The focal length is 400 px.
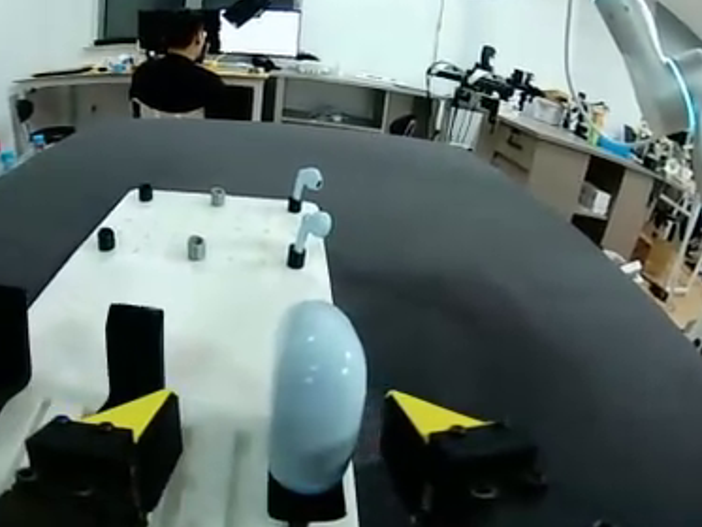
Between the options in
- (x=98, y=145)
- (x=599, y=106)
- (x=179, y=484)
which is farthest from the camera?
(x=599, y=106)

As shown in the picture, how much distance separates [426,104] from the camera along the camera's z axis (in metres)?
2.429

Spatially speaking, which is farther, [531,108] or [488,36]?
[488,36]

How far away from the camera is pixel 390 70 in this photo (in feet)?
8.535

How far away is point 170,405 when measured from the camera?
95mm

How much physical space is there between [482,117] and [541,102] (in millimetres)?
601

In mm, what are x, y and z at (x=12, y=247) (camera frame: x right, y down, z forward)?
(-228, -9, 197)

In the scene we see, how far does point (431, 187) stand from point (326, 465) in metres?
0.393

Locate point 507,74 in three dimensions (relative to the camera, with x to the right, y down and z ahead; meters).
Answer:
(1.250, -1.399, 2.619)

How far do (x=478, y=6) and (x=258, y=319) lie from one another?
309.5 cm

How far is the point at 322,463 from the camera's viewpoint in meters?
0.089

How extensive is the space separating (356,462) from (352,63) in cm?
283.4

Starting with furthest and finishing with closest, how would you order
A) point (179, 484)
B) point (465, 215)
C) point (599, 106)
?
point (599, 106) → point (465, 215) → point (179, 484)

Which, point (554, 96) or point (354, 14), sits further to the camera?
point (354, 14)

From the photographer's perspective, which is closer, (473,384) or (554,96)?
(473,384)

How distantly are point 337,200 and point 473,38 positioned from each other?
9.330ft

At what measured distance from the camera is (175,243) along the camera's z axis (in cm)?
23.5

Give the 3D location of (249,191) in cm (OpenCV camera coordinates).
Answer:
(-9.0, -6.5, 34.1)

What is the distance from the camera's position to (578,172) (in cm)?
166.7

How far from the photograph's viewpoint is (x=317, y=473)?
0.293 feet

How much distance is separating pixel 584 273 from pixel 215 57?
7.950ft

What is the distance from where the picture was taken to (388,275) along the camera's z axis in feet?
0.840

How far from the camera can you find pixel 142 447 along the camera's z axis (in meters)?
0.072
